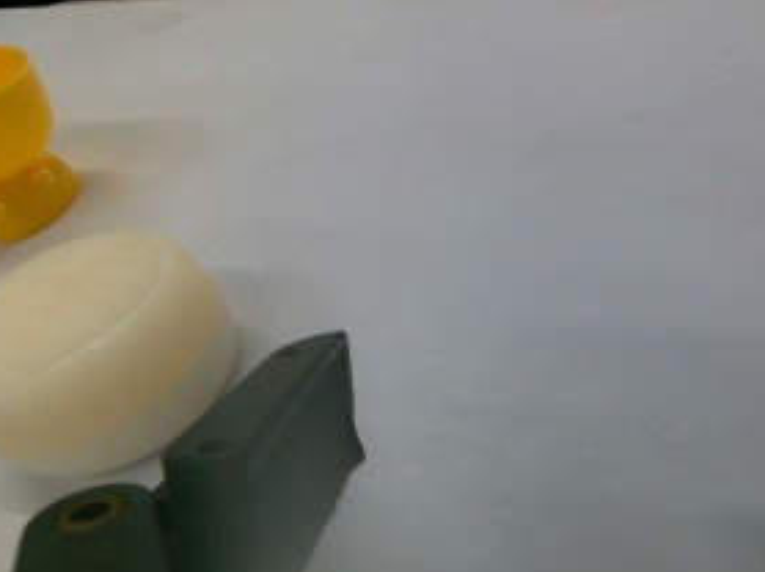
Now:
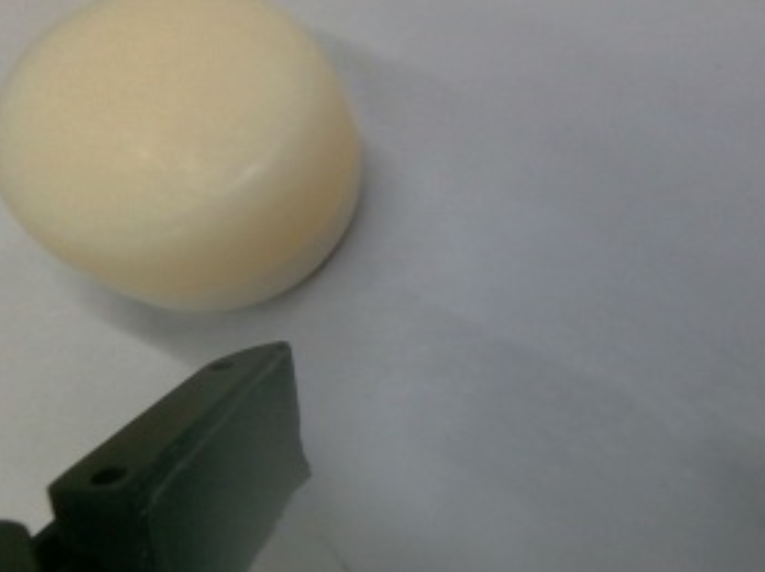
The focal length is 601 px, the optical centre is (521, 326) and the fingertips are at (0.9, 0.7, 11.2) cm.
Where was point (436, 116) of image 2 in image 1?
[299, 295]
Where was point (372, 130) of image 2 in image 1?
[248, 317]
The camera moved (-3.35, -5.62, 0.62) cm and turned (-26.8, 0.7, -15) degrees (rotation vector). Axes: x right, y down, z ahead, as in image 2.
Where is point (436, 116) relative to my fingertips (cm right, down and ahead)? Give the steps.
In image 1: (299, 295)
Lens distortion: small
With the camera's turn undone = (299, 295) rotated by (26.8, -0.7, 15) degrees = (310, -89)
Shift in y = -89 − 116 = -205 px
Pixels from centre = -89 − 326 = -415 px
Depth = (focal length × move down − pixels from centre × move ahead) ÷ shift = (601 × (-5.62) − (-415) × 0.62) ÷ (-205) = (-3377.62 − (-257.3)) ÷ (-205) = -3120.32 ÷ (-205) = 15.2 cm
Right of the camera = (x − centre x) × depth ÷ focal length = (436 − 521) × 15.2 ÷ 601 = -2.1 cm
Down from the camera = (y − centre y) × depth ÷ focal length = (116 − 326) × 15.2 ÷ 601 = -5.3 cm
Offset = (right, down, depth) − fingertips = (-2.1, -5.3, 15.2) − (0.9, 0.7, 11.2) = (-3.0, -6.0, 4.0) cm
If I closed now, would that point be between the fingertips? no
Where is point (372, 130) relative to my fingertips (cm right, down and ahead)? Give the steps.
In image 1: (248, 317)
Lens distortion: small
With the camera's turn undone = (248, 317) rotated by (26.8, -0.7, 15) degrees = (249, -77)
Shift in y = -77 − 130 = -207 px
Pixels from centre = -77 − 326 = -403 px
Depth = (focal length × move down − pixels from centre × move ahead) ÷ shift = (601 × (-5.62) − (-403) × 0.62) ÷ (-207) = (-3377.62 − (-249.86)) ÷ (-207) = -3127.76 ÷ (-207) = 15.1 cm
Right of the camera = (x − centre x) × depth ÷ focal length = (372 − 521) × 15.1 ÷ 601 = -3.7 cm
Down from the camera = (y − centre y) × depth ÷ focal length = (130 − 326) × 15.1 ÷ 601 = -4.9 cm
Offset = (right, down, depth) − fingertips = (-3.7, -4.9, 15.1) − (0.9, 0.7, 11.2) = (-4.6, -5.6, 3.9) cm
If I closed now, would that point be between the fingertips? no
